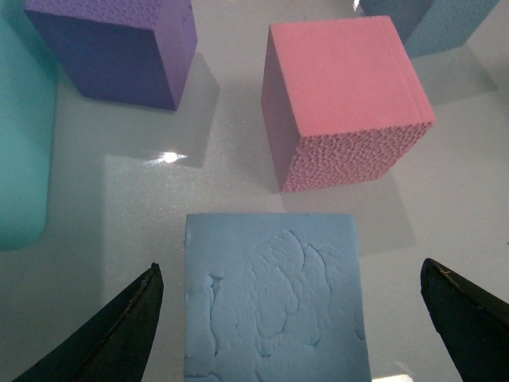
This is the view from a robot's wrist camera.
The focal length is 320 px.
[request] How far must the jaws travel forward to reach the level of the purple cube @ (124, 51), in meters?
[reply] 0.09m.
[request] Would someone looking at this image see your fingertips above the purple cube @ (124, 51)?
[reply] No.
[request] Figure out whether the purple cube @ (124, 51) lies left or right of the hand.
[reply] Left.
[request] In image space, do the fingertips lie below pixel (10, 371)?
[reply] No.
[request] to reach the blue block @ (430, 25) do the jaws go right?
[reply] Yes.
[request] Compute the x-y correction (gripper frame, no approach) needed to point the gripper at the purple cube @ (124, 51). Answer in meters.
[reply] 0.07m left; 0.05m up.
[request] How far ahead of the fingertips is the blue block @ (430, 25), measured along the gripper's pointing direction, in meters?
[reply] 0.15m.
